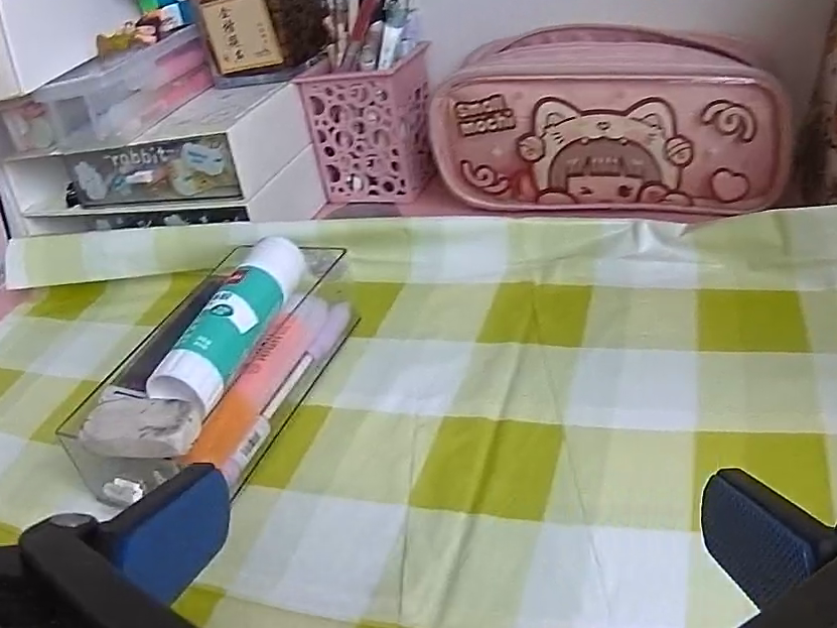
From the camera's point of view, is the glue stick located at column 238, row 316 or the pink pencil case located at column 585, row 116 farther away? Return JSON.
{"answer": "pink pencil case"}
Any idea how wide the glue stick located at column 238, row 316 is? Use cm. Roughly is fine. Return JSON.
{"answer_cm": 3}
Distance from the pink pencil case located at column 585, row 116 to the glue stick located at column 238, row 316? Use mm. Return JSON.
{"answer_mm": 238}
